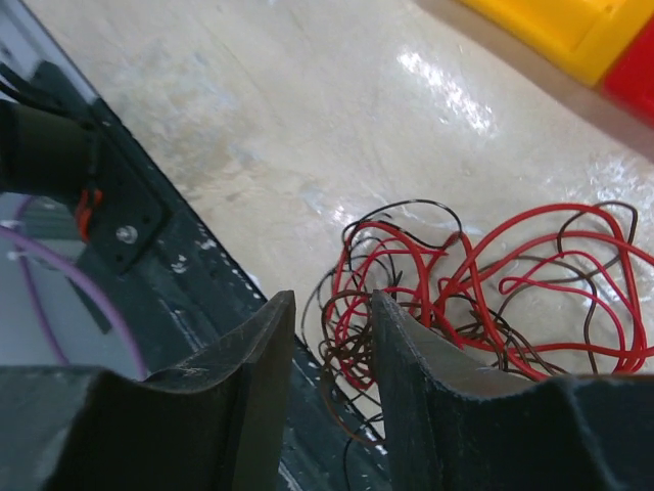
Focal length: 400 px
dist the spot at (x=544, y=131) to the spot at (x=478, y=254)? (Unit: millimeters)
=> 69mm
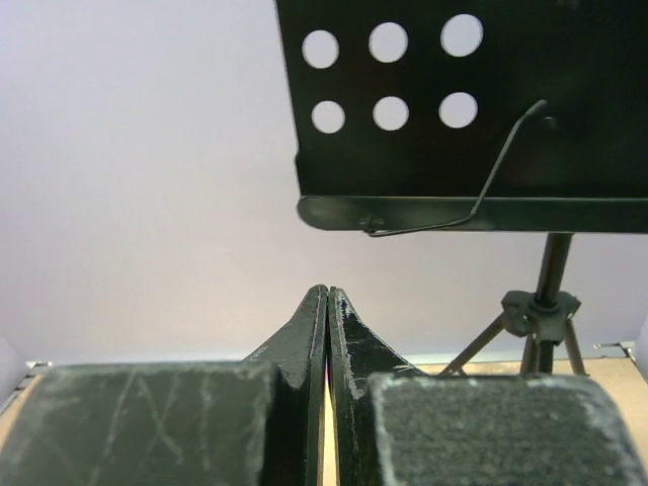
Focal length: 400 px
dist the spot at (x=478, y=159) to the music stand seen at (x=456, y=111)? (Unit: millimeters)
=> 36mm
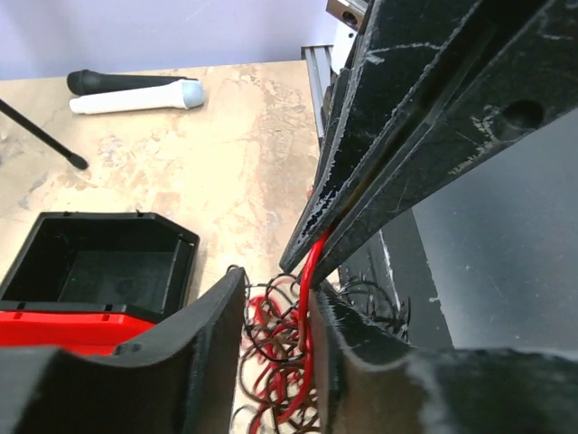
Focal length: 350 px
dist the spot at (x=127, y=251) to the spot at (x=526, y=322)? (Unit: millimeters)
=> 493mm
